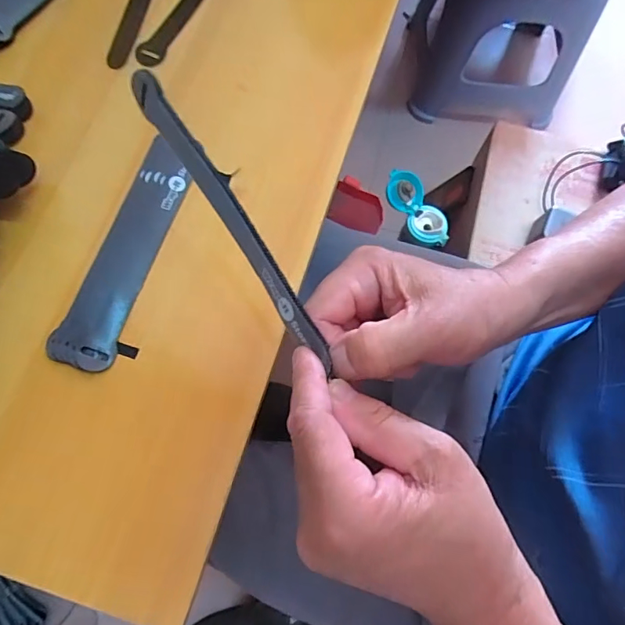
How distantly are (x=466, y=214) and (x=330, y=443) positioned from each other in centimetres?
65.3

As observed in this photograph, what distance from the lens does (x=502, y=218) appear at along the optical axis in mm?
688

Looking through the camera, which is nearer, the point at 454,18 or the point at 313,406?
the point at 313,406

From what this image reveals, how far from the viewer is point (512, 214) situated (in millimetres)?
693

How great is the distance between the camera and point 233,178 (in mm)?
386

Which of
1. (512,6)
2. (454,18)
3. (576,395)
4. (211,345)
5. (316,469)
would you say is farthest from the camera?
(454,18)

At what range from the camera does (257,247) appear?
9.63 inches

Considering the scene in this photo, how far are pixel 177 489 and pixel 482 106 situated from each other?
94.6 centimetres

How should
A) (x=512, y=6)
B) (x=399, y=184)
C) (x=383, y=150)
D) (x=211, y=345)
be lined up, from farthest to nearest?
(x=383, y=150) > (x=512, y=6) > (x=399, y=184) > (x=211, y=345)

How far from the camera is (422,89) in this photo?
3.180 feet

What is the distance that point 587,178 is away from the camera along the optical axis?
0.713 meters

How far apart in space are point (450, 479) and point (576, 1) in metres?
0.882

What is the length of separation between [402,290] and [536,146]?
61.9 cm

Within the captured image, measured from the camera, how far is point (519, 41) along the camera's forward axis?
108.8cm

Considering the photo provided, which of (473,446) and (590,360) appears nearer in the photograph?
(590,360)

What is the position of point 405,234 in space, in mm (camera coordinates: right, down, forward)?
(148, -124, 752)

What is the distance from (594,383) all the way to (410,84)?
34.34 inches

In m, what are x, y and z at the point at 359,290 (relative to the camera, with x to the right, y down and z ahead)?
(0.024, -0.011, 0.241)

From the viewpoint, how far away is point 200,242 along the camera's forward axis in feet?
1.228

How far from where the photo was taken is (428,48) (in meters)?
0.948

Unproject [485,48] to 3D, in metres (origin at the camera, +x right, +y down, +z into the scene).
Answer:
(0.403, -0.614, 1.095)

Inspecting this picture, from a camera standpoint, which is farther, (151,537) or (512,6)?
(512,6)

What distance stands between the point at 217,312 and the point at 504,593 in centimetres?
26.0
